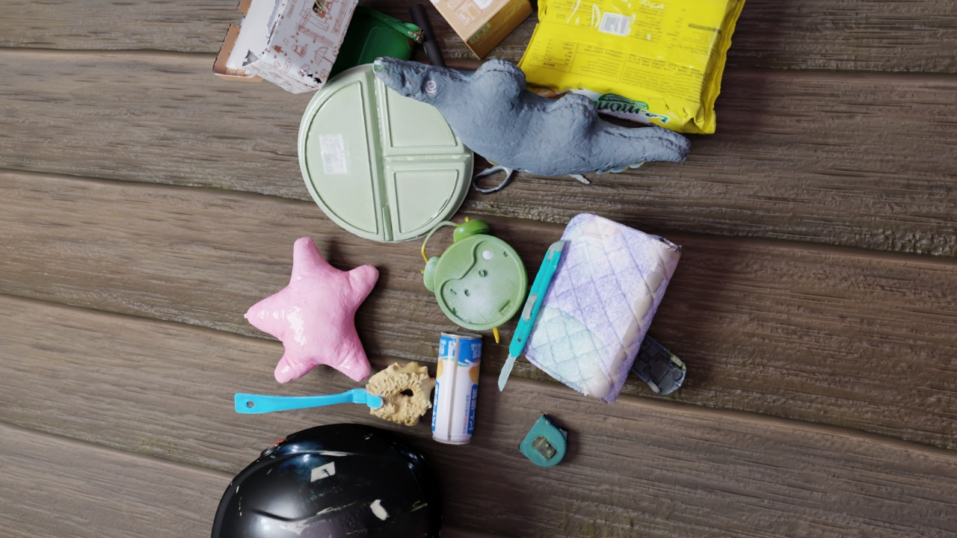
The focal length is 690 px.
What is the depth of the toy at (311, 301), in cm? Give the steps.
Edge pixels: (300, 237), (300, 377)
Physical size across the line of sight ≈ 18.5 cm
Size in the image = 377 − 237 = 140 px
Depth = focal length × physical size / size in the image = 690 × 18.5 / 140 = 91.2 cm
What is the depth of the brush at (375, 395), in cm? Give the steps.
Edge pixels: (235, 395), (431, 395)
Physical size across the line of sight ≈ 24.8 cm
Size in the image = 431 − 235 = 196 px
Depth = focal length × physical size / size in the image = 690 × 24.8 / 196 = 87.3 cm
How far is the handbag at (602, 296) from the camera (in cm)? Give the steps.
Edge pixels: (630, 227), (561, 381)
Physical size across the line of sight ≈ 19.5 cm
Size in the image = √((630 − 561)² + (381 − 227)²) = 169 px
Depth = focal length × physical size / size in the image = 690 × 19.5 / 169 = 79.6 cm
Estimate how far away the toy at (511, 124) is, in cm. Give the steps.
Edge pixels: (374, 62), (689, 150)
Physical size across the line of sight ≈ 37.4 cm
Size in the image = √((689 − 374)² + (150 − 62)²) = 327 px
Depth = focal length × physical size / size in the image = 690 × 37.4 / 327 = 78.9 cm
